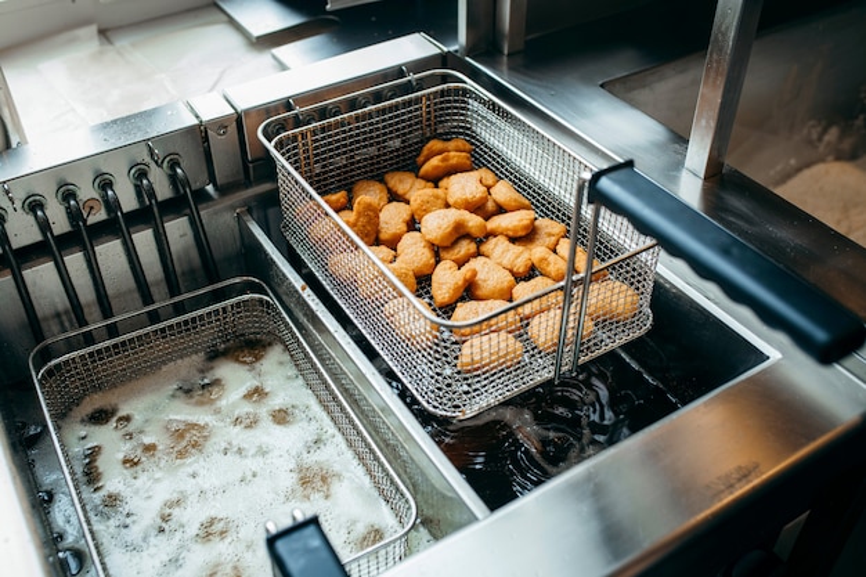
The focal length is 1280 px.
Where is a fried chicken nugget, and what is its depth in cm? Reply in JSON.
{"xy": [451, 226], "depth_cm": 93.1}
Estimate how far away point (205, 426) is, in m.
0.929
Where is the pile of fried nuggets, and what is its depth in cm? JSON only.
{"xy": [468, 255], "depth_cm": 93.7}
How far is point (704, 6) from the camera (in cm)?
114.7
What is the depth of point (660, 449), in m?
0.777
